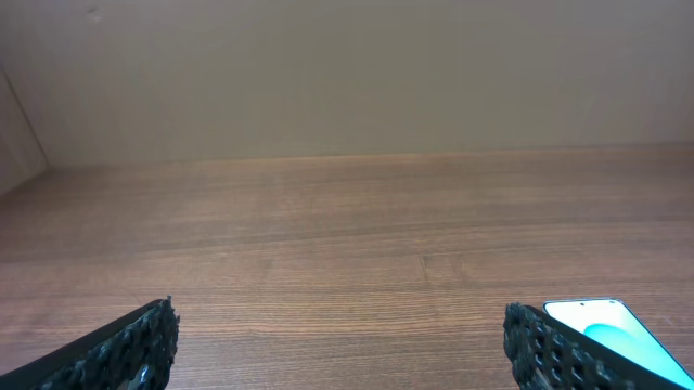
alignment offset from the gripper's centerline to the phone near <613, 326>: right by 21 centimetres and down by 15 centimetres
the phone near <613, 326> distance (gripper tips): 29 centimetres
